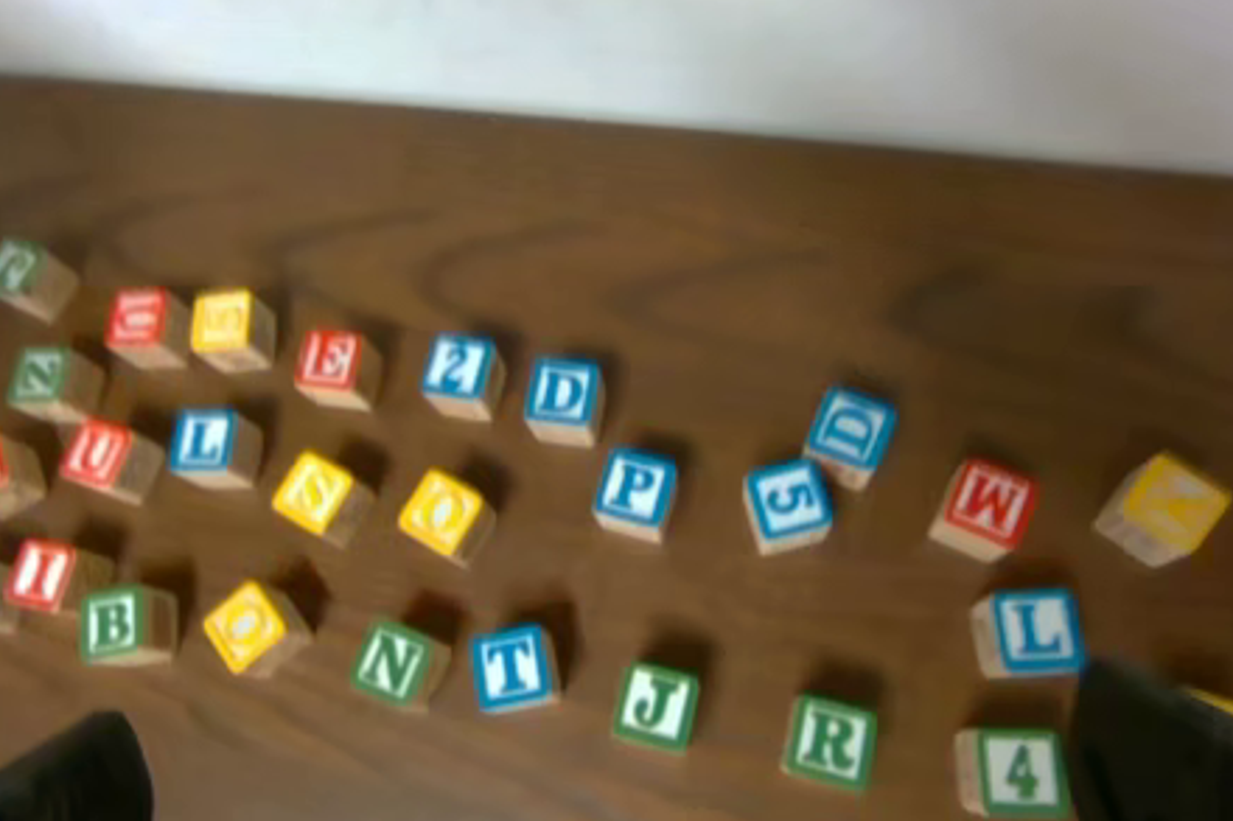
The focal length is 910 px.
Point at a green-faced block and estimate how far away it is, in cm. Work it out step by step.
Position in the image: (657, 707)
Edges: (647, 746), (666, 670)
Size in pixels = √((666 − 647)² + (746 − 670)²) = 78 px
Real size ≈ 3.0 cm
Depth = focal length × real size / size in pixels = 910 × 3.0 / 78 = 35.0 cm
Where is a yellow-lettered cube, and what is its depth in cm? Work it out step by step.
Position in the image: (446, 516)
Edges: (412, 494), (483, 539)
Size in pixels = √((483 − 412)² + (539 − 494)²) = 84 px
Real size ≈ 3.8 cm
Depth = focal length × real size / size in pixels = 910 × 3.8 / 84 = 41.2 cm
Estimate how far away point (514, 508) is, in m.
0.431
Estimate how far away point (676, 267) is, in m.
0.459
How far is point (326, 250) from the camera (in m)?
0.495
